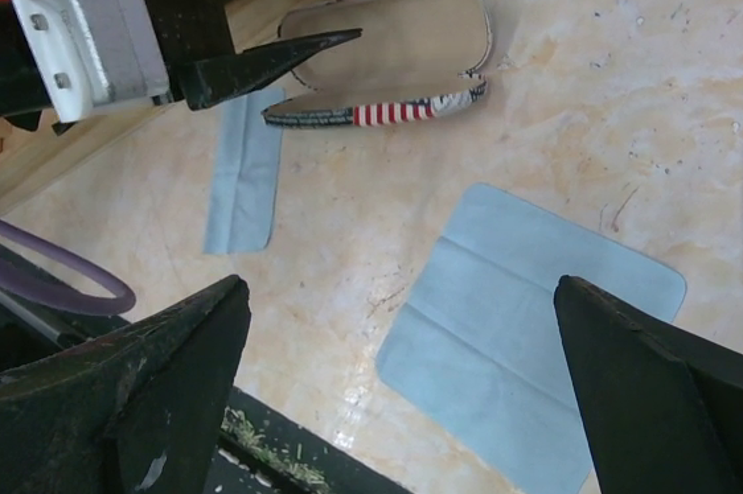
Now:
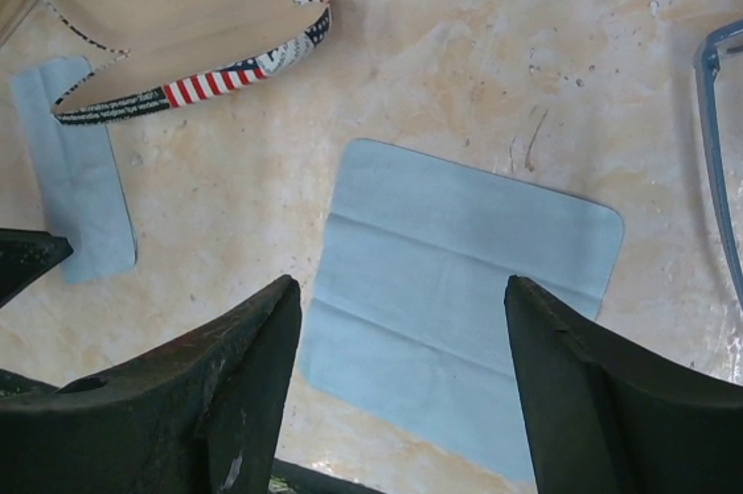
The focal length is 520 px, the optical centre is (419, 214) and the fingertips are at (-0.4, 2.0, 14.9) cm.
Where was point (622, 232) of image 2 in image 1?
[684, 294]
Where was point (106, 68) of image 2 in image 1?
[301, 97]
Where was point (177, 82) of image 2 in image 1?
[366, 106]
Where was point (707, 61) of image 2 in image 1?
out of view
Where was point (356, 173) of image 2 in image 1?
[471, 209]
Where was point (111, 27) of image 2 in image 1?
[314, 69]
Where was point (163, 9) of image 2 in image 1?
[356, 65]
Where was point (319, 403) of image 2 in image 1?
[383, 397]
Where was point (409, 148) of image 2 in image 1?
[519, 197]
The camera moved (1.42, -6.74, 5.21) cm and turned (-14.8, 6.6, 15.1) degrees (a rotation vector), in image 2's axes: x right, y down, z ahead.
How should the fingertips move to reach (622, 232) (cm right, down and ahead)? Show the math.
In image 1: (684, 294)
Lens distortion: small
Corrected for the turn = (684, 294) rotated by (14.8, -6.6, -15.1) degrees = (609, 98)
Disparity in y = 98 - 232 = -134 px
Pixels from centre = 98 - 214 = -116 px
Depth = (focal length × move down - pixels from centre × move ahead) / disparity = (520 × (-6.74) - (-116) × 5.21) / (-134) = (-3504.8 - (-604.36)) / (-134) = -2900.44 / (-134) = 21.6 cm
Right of the camera = (x - centre x) × depth / focal length = (622 - 419) × 21.6 / 520 = 8.4 cm
Down from the camera = (y - centre y) × depth / focal length = (232 - 214) × 21.6 / 520 = 0.7 cm
Offset = (right, down, depth) - fingertips = (8.4, 0.7, 21.6) - (-0.4, 2.0, 14.9) = (8.8, -1.3, 6.7) cm
If I closed now, would that point be between the fingertips? no
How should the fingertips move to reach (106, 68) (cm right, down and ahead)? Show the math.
In image 1: (301, 97)
Lens distortion: small
Corrected for the turn = (301, 97) rotated by (14.8, -6.6, -15.1) degrees = (173, -13)
Disparity in y = -13 - 68 = -81 px
Pixels from centre = -13 - 214 = -227 px
Depth = (focal length × move down - pixels from centre × move ahead) / disparity = (520 × (-6.74) - (-227) × 5.21) / (-81) = (-3504.8 - (-1182.67)) / (-81) = -2322.13 / (-81) = 28.7 cm
Right of the camera ≈ -17.5 cm
Down from the camera ≈ -8.2 cm
Offset = (right, down, depth) - fingertips = (-17.5, -8.2, 28.7) - (-0.4, 2.0, 14.9) = (-17.1, -10.2, 13.8) cm
If I closed now, would that point be between the fingertips? no
